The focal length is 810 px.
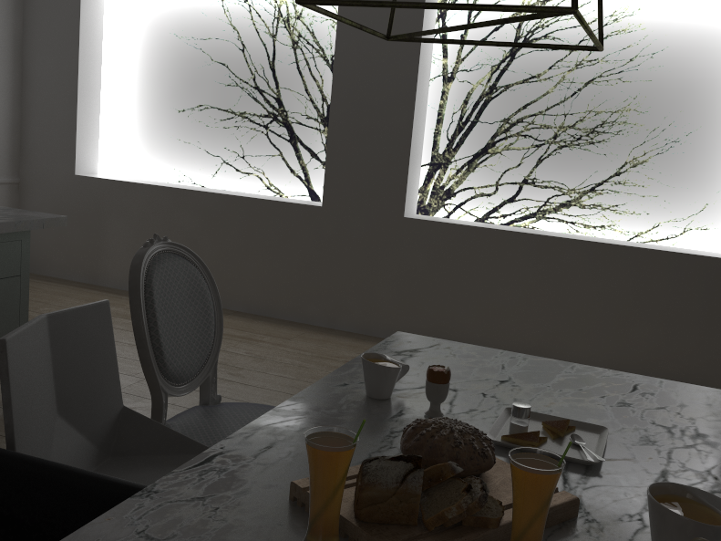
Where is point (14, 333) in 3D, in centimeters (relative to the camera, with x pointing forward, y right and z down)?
(139, -60, 11)

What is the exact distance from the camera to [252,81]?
16.7 feet

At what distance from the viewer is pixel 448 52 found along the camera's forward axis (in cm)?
462

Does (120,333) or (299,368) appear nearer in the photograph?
(299,368)

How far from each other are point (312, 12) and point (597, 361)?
264cm

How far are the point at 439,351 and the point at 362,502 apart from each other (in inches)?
41.5

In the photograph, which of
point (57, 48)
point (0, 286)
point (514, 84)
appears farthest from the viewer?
point (57, 48)

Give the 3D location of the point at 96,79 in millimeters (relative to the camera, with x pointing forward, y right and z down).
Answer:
(5234, -1715, -1236)

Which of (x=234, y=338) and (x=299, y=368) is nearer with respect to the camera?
(x=299, y=368)

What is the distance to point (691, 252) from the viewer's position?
3987mm

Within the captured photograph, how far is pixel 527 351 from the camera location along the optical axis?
4.27m

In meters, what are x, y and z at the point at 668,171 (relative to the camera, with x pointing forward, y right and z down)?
(4.28, 1.63, -0.53)

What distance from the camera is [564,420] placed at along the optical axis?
5.33ft

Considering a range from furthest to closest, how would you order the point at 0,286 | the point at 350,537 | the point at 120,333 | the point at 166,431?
the point at 120,333 > the point at 0,286 > the point at 166,431 > the point at 350,537

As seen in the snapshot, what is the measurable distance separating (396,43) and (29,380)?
10.8ft

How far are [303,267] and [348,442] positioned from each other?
366 cm

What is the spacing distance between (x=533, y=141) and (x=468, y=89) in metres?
0.48

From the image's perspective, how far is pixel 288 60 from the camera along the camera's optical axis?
499cm

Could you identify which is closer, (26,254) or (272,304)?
(26,254)

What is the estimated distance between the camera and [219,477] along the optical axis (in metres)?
1.27

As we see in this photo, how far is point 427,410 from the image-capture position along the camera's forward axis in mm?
1630

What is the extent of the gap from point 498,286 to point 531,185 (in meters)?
0.67

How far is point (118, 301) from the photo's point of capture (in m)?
4.82
